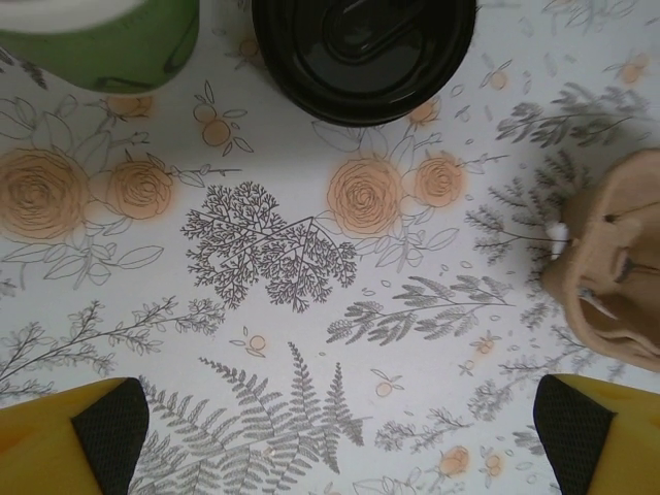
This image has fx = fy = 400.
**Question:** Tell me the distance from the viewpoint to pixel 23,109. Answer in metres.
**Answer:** The camera is 0.167m from pixel 23,109.

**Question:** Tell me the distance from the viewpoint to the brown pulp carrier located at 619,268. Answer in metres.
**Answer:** The camera is 0.243m from the brown pulp carrier located at 619,268.

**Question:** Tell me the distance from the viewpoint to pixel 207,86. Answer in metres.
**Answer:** The camera is 0.183m from pixel 207,86.

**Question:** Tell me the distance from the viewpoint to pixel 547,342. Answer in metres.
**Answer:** The camera is 0.240m from pixel 547,342.

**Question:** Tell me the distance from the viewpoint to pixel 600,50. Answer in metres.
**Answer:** The camera is 0.231m from pixel 600,50.

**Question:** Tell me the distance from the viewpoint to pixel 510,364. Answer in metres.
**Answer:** The camera is 0.235m from pixel 510,364.

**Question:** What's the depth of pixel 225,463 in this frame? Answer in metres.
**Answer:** I'd estimate 0.201m.

